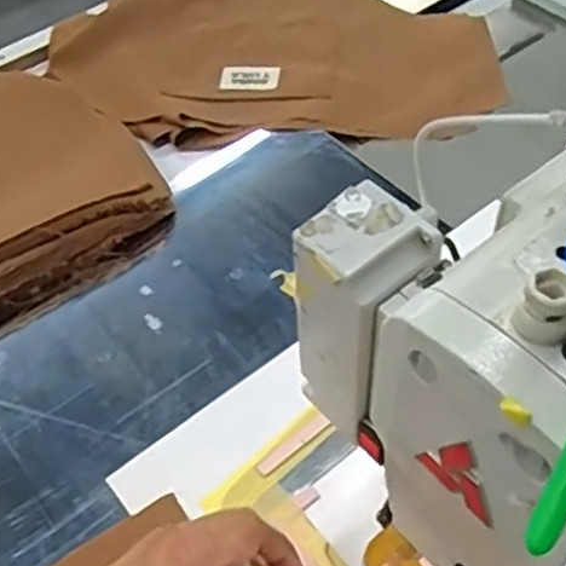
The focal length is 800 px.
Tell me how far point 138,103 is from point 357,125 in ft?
0.698

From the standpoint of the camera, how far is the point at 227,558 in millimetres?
428

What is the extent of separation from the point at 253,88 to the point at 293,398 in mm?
360

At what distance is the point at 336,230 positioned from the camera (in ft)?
1.049

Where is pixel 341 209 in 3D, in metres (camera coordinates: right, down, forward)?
(0.024, -0.030, 0.325)

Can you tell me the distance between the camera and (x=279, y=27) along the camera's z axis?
33.34 inches

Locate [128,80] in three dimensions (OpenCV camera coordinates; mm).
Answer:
(-153, -201, 784)

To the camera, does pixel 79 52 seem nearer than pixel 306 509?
No

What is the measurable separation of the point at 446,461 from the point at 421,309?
0.198ft

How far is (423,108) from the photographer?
0.765 metres

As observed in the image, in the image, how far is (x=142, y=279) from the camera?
62.7cm

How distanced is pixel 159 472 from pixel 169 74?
419 mm

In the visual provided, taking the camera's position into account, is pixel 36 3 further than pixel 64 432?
Yes

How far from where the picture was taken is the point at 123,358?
1.922ft

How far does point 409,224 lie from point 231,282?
31.5 centimetres

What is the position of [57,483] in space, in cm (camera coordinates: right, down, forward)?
(-14.7, 13.0, 52.7)

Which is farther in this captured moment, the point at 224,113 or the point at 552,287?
the point at 224,113

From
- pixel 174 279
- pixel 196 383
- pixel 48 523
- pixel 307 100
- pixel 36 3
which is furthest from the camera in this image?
pixel 36 3

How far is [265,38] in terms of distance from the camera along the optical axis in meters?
0.839

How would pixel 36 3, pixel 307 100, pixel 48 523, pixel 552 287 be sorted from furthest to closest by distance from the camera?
1. pixel 36 3
2. pixel 307 100
3. pixel 48 523
4. pixel 552 287

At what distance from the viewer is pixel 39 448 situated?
1.789ft

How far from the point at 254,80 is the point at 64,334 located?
33.7cm

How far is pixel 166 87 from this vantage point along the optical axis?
777 millimetres
